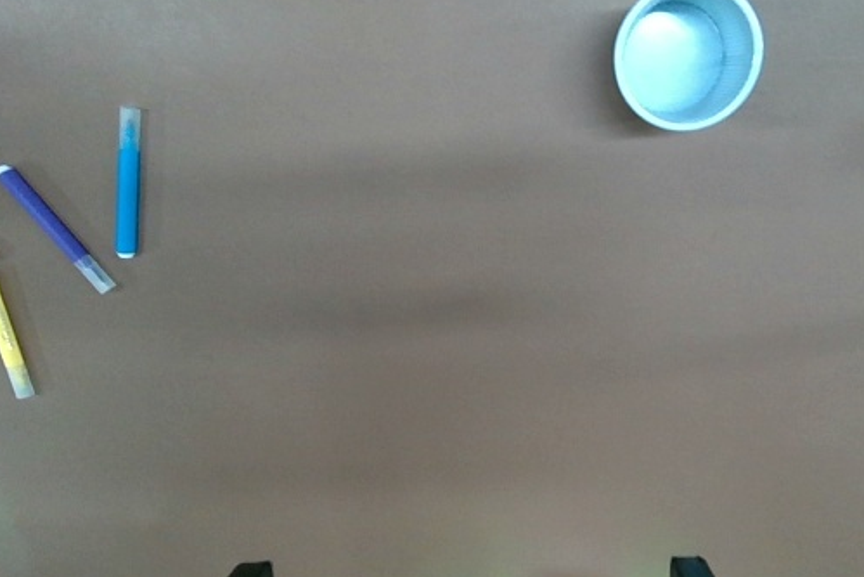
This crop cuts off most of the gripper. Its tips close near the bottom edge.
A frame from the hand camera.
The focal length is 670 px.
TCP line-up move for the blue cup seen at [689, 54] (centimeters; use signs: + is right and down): [14.2, -22.2]
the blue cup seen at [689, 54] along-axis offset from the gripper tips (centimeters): 36.0
